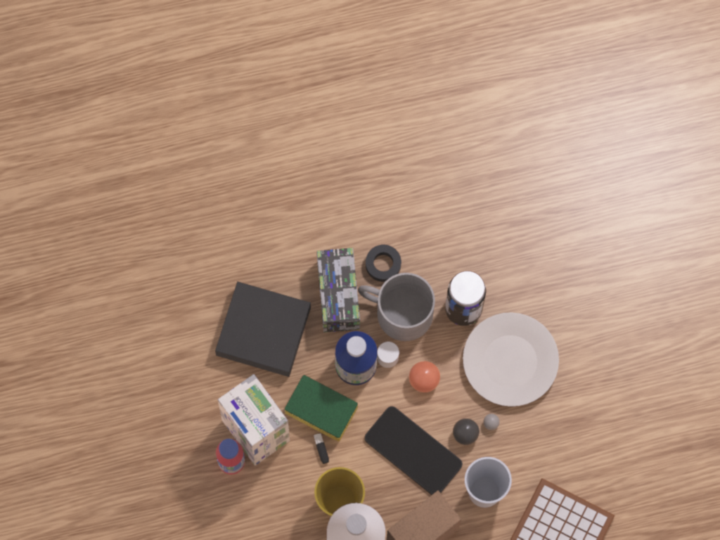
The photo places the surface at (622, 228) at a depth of 4.4 m.
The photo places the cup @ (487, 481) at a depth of 4.3 m.
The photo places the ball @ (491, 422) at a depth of 4.3 m.
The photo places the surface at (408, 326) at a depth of 4.3 m.
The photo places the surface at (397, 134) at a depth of 4.5 m.
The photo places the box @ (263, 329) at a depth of 4.4 m.
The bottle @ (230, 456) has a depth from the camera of 4.2 m.
